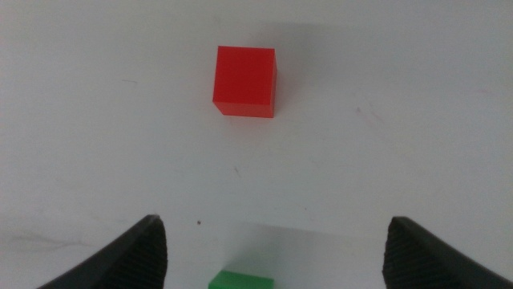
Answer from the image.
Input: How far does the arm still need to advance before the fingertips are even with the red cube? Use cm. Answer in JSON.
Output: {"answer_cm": 19.9}
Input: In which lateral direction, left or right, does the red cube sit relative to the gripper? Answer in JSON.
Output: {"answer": "left"}
